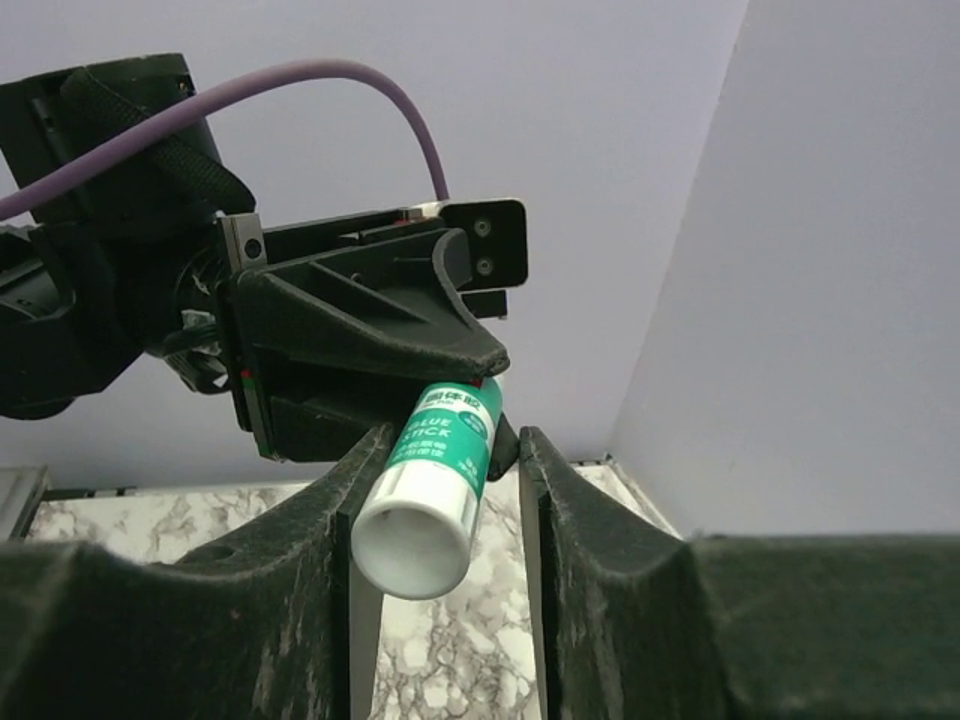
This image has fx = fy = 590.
Width-wise, the glue stick seen at (x=411, y=540) comes in at 2 centimetres.
The scene depth at the glue stick seen at (x=411, y=540) is 9 centimetres.
